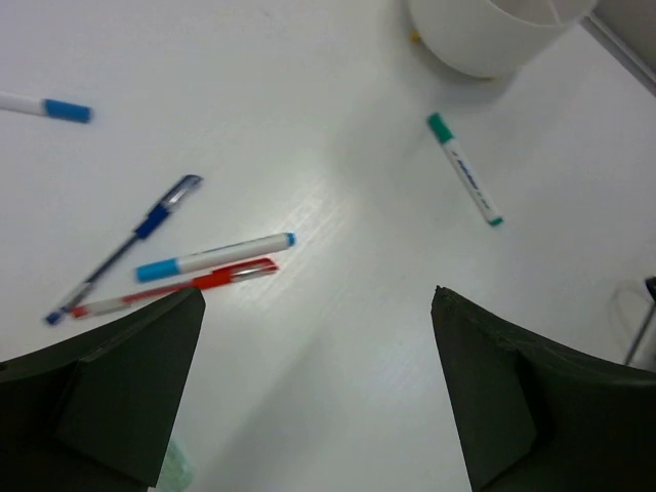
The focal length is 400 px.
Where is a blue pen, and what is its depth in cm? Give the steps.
Pixel: (165, 207)
Opposite edges: (48, 323), (196, 175)
Apparent size = sqrt((196 - 48)**2 + (323 - 175)**2) = 209 px
Real size ~ 15.0 cm
Distance from the camera = focal length * real size / apparent size = 400 * 15.0 / 209 = 28.7 cm
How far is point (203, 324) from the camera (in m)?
0.307
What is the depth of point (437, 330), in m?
0.142
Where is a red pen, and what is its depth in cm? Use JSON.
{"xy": [253, 269], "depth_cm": 32.0}
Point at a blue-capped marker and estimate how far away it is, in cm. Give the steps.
Pixel: (223, 255)
Opposite edges: (137, 275), (296, 239)
Apparent size = sqrt((296 - 137)**2 + (275 - 239)**2) = 163 px
Real size ~ 12.3 cm
Distance from the camera = focal length * real size / apparent size = 400 * 12.3 / 163 = 30.2 cm
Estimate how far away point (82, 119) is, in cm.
30.9
